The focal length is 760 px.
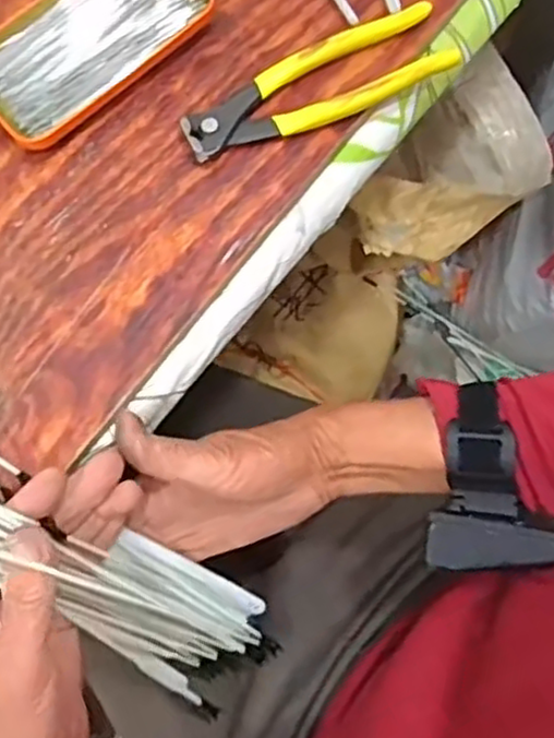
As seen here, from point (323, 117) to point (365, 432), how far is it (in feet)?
0.59

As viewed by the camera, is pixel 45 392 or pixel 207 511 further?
pixel 207 511

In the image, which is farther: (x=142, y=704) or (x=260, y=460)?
(x=142, y=704)

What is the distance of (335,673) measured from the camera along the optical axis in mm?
539

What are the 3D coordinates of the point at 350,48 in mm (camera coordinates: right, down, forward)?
(43, -187, 430)

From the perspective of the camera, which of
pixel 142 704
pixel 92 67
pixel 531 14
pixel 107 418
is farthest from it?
pixel 531 14

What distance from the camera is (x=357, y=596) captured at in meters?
0.55

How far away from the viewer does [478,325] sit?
0.89 meters

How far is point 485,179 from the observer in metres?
0.72

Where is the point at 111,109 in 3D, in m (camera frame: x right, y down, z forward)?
(-0.097, -0.151, 0.427)

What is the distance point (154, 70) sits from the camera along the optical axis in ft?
1.42

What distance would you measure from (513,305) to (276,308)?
0.26 meters

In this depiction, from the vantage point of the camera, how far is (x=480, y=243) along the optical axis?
94.2 cm

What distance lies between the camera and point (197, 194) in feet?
1.38

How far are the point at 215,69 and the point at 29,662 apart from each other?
325 millimetres

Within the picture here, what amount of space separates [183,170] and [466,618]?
292mm

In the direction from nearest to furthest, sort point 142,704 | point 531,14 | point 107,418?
point 107,418, point 142,704, point 531,14

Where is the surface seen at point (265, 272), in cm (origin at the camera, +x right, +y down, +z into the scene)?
(-0.7, -5.7, 43.9)

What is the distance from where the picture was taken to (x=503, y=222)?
860 millimetres

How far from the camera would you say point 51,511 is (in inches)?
13.61

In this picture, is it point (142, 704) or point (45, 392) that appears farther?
point (142, 704)

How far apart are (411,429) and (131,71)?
0.854 feet

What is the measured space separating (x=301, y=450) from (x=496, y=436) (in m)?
0.10
